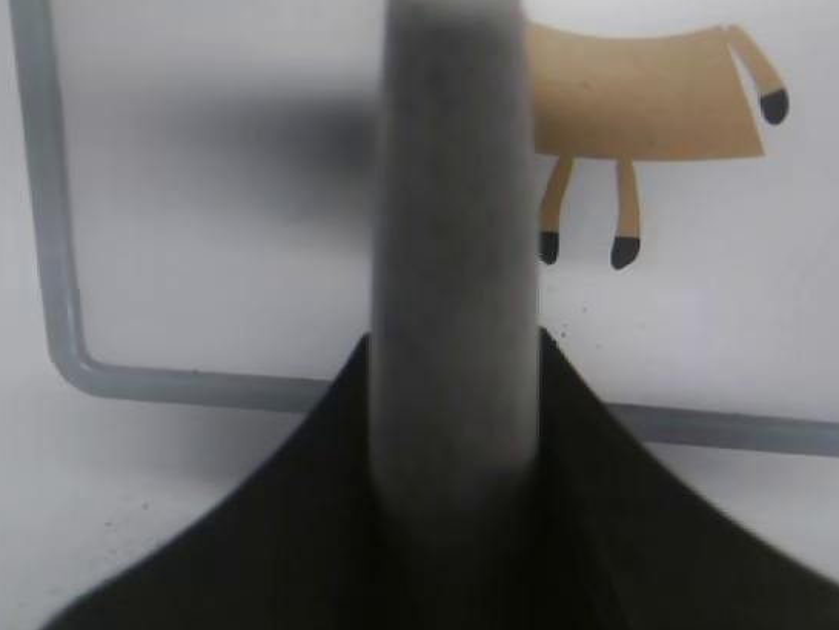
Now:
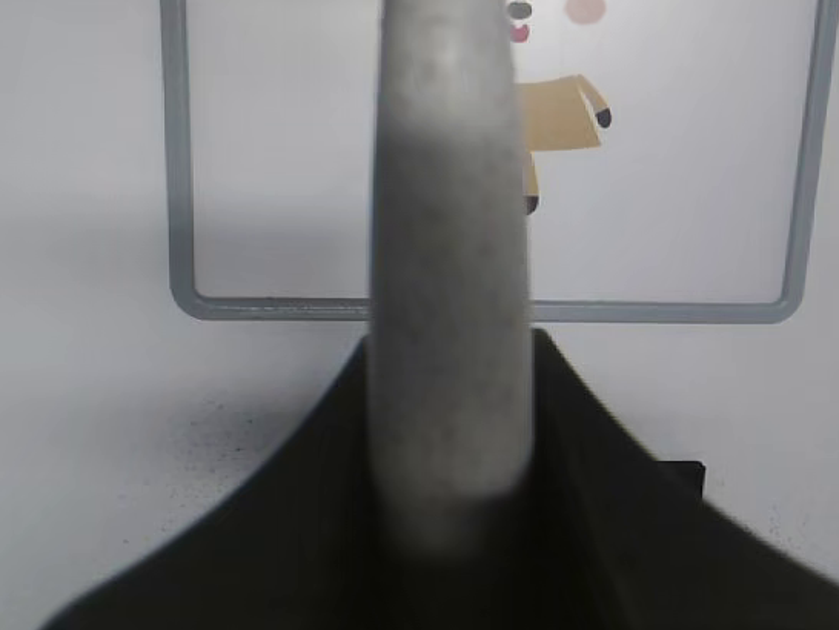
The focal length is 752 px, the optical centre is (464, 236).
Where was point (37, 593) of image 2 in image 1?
out of view
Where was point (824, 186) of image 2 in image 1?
out of view
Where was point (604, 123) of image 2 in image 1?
[774, 116]
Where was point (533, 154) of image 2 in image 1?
[638, 166]
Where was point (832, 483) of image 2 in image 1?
out of view
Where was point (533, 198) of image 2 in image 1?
[632, 242]
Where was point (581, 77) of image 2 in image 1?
[737, 30]
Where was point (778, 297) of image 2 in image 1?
out of view
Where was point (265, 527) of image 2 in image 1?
on the gripper
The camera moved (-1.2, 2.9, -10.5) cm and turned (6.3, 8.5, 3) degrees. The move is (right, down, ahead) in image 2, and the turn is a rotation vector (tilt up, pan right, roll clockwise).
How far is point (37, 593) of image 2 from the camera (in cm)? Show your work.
Same point in image 1: out of view, so can't triangulate
Depth by eye ≈ 27.9 cm
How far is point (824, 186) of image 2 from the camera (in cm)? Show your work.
Same point in image 1: out of view, so can't triangulate
Depth by eye ≈ 26.7 cm
